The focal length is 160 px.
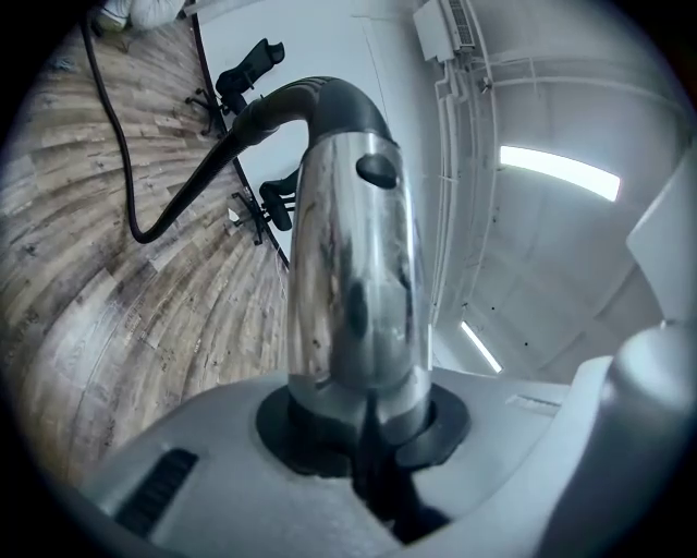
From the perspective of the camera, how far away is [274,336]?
5.036 feet

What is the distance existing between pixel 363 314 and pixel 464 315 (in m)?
3.94

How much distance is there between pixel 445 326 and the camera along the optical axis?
4203 millimetres

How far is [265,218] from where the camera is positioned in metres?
1.74

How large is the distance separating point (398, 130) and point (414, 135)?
282 millimetres

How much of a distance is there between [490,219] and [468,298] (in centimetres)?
160.8

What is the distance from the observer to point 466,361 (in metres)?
3.35

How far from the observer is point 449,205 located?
85.85 inches

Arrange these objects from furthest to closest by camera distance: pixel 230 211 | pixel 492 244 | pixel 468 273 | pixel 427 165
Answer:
1. pixel 468 273
2. pixel 492 244
3. pixel 427 165
4. pixel 230 211

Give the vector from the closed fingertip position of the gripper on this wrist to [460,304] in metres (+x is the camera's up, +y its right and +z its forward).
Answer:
(-0.701, 2.694, 3.677)

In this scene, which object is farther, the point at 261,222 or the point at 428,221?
the point at 428,221

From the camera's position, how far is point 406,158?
2.10 metres

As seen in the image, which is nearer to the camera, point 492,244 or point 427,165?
point 427,165

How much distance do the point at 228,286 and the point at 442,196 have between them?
2.88 meters

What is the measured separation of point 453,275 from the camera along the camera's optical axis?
3.31m

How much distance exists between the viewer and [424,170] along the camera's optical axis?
226.7 cm

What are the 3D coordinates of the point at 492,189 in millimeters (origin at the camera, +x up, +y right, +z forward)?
(1062, 1702, 1544)

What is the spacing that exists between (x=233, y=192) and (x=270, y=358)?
70.40 inches

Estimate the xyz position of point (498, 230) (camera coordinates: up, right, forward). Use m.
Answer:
(0.803, 2.575, 2.361)

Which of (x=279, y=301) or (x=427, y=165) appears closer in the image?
(x=279, y=301)

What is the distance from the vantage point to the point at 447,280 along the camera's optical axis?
3.36 meters

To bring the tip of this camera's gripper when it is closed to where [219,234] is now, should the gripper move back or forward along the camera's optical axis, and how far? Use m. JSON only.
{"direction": "forward", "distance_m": 1.023}

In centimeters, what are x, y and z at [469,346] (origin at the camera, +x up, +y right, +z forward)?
(-183.7, 298.7, 358.5)

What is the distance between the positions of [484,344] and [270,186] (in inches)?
161.58

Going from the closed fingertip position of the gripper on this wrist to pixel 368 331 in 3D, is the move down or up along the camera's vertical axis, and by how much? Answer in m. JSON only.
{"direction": "up", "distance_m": 0.033}

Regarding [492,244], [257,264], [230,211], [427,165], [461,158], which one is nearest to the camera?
[230,211]

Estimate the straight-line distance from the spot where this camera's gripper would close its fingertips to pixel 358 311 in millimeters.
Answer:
66
